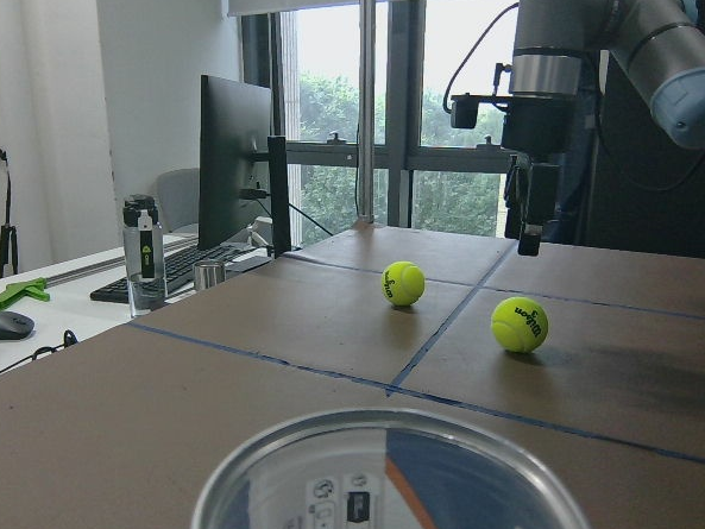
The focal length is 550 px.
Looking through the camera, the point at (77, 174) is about 2.272 m away.
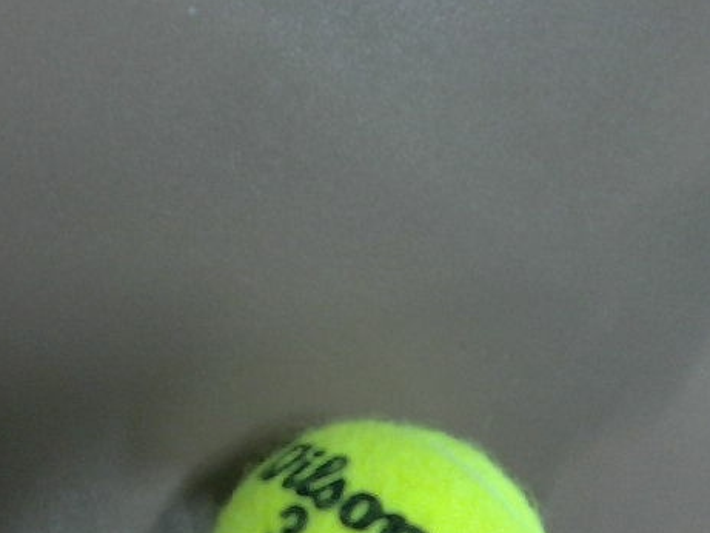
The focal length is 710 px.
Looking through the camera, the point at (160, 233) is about 0.151 m away.
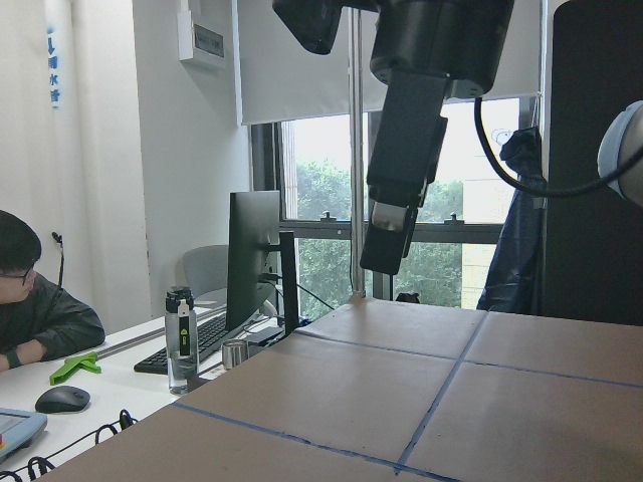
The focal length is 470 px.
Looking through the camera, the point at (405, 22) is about 0.315 m away.
